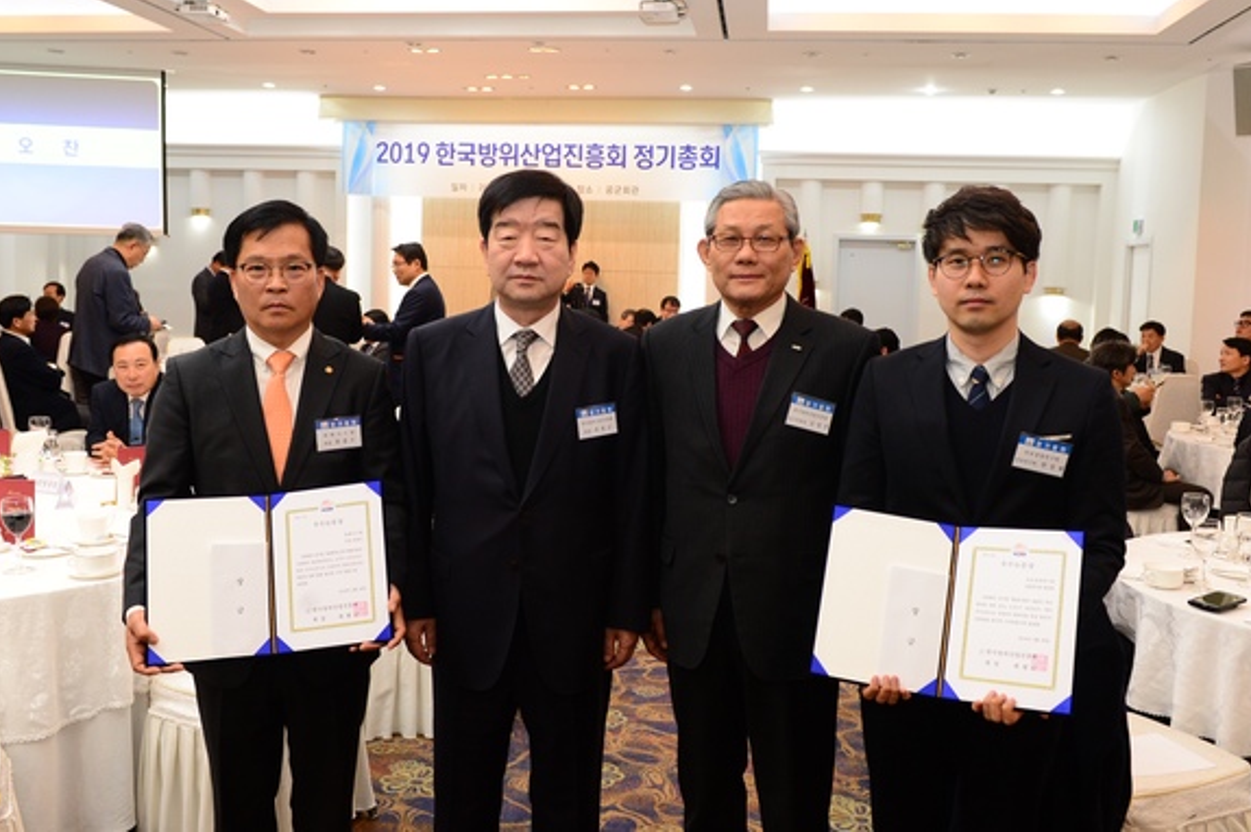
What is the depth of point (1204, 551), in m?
2.971
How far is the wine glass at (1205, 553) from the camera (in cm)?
300.6
